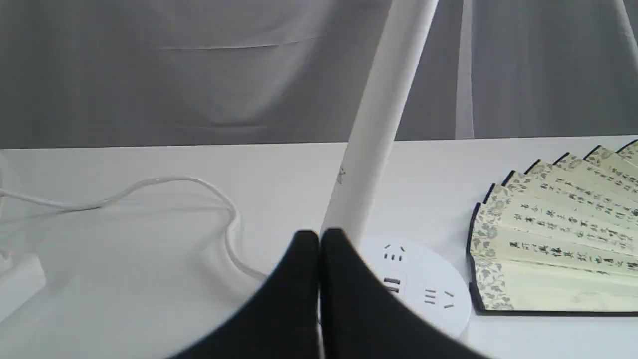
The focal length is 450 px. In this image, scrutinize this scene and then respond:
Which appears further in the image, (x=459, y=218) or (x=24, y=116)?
(x=24, y=116)

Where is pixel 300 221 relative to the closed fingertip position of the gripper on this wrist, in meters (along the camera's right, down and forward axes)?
(-0.017, 0.048, 0.390)

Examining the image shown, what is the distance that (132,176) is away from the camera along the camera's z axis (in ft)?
2.023

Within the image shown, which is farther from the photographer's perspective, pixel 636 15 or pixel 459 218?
pixel 636 15

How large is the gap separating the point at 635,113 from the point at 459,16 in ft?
2.179

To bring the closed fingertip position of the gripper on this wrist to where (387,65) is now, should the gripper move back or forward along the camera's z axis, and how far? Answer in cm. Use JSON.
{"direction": "forward", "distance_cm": 16.1}

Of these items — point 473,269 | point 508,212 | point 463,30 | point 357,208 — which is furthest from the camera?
point 463,30

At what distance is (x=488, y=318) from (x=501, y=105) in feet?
3.671

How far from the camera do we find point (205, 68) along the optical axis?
143.6cm

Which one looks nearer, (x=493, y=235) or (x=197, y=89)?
(x=493, y=235)

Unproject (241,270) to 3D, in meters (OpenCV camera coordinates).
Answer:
(-0.070, 0.113, 0.436)

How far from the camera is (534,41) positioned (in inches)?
51.71

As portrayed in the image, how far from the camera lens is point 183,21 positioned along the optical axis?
54.44 inches

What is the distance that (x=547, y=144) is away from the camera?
2.256 ft

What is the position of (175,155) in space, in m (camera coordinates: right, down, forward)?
(-0.207, 0.004, 0.674)

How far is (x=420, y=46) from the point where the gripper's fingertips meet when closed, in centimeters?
19.3

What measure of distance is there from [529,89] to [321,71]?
2.082 feet

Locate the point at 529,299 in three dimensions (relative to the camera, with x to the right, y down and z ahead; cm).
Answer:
(18.5, 12.5, 38.8)

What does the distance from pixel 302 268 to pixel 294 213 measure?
1.427 feet

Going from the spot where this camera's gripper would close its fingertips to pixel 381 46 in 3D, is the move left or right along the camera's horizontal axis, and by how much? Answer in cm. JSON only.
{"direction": "right", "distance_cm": 4.1}

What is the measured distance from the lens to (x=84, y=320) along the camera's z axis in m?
0.382

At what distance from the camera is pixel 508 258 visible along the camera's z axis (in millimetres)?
438

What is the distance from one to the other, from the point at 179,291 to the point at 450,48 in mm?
1113

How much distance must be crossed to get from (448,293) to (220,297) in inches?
7.74

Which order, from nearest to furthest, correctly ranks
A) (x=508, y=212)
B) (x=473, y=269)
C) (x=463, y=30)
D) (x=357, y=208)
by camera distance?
(x=357, y=208) < (x=473, y=269) < (x=508, y=212) < (x=463, y=30)

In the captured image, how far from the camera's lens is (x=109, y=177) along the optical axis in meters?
0.618

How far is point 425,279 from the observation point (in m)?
0.374
